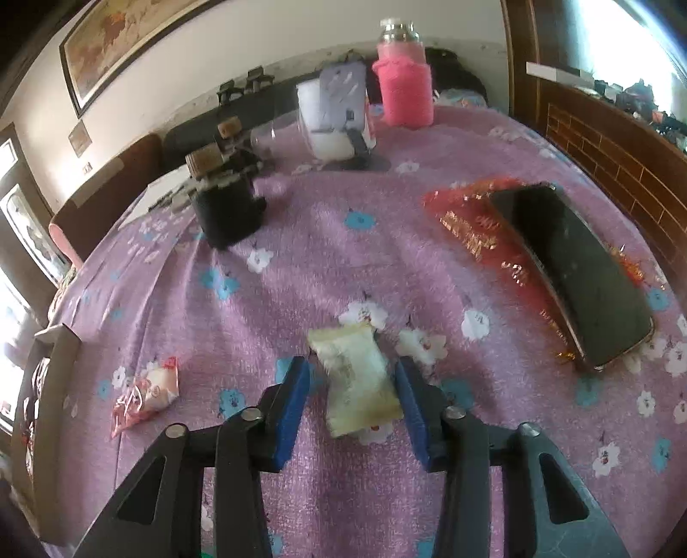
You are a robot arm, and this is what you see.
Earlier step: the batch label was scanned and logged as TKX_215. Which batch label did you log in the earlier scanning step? The batch label logged was TKX_215.
Which one is more in the foreground, point (443,415) or the cloth at (322,240)? Tell me briefly. Point (443,415), I think.
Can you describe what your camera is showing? A gripper with two blue-tipped fingers is around a small pale packet on a purple floral cloth, with a dark phone, a small red-and-white packet and a bright pink bottle-like object also in view.
Give me the direct distance from the pink-and-white snack packet at (145,396) to the phone at (576,270). Use centimetres. Tell me briefly. Roughly 29.6 cm in a straight line.
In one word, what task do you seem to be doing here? Grasping
Taking depth into account, what's the distance between the pink-sleeved bottle at (403,81) and the cloth at (322,240)? Use centimetres. Tell me briefly. Close to 27.8 cm.
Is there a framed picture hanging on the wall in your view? Yes, a framed picture hangs on the wall at the upper left.
